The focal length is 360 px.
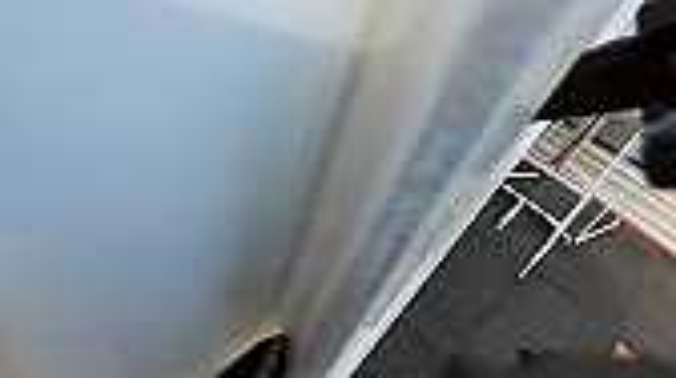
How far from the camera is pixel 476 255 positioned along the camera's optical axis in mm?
1613

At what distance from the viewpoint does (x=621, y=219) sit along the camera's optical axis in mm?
2127

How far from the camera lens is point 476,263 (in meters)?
1.573

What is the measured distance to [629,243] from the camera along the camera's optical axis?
197.9 centimetres

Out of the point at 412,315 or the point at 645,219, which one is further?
the point at 645,219

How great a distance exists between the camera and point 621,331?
1.483 meters

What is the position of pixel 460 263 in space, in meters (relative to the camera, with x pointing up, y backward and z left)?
(-0.276, -1.548, -0.547)

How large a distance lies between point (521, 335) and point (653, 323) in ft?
2.373

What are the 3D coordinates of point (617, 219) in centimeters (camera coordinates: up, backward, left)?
(-11.8, -212.3, -168.3)

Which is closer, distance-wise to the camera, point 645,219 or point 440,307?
point 440,307

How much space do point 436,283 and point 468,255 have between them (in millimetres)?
266

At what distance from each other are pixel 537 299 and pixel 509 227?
0.427 meters

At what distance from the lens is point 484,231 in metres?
1.746

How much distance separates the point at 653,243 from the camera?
204.2 centimetres

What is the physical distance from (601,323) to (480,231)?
23.48 inches

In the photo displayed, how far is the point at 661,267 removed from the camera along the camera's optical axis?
188.3 centimetres

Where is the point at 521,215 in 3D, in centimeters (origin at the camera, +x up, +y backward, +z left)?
(-8.5, -191.7, -100.0)

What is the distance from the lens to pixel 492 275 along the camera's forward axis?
154.1cm

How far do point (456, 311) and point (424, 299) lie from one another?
130 millimetres

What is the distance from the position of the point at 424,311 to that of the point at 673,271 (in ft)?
5.129
